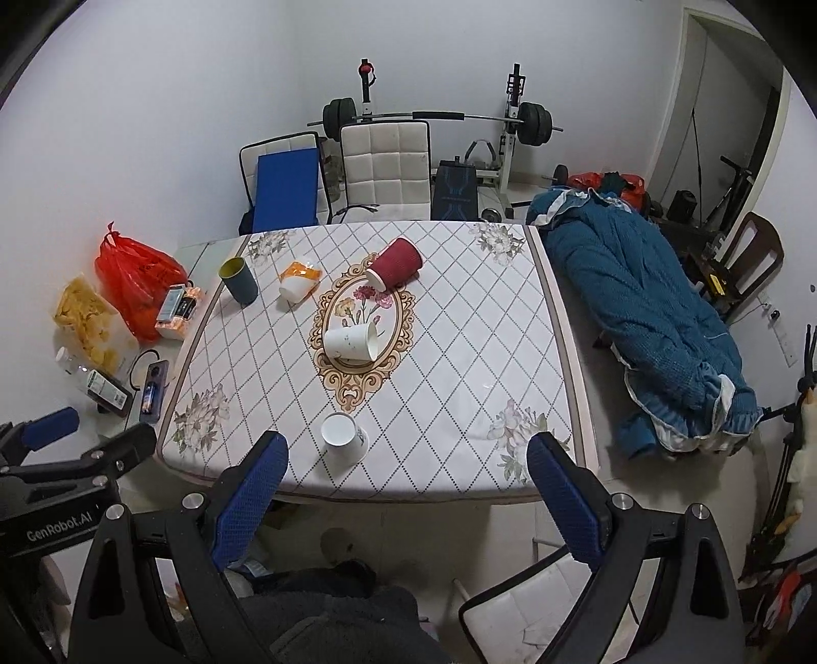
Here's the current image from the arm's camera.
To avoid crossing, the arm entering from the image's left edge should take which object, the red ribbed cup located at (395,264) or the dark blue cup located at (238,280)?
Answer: the dark blue cup
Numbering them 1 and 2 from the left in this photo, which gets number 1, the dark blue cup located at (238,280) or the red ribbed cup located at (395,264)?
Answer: the dark blue cup
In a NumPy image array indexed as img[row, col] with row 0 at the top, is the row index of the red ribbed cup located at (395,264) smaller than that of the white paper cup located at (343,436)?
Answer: yes
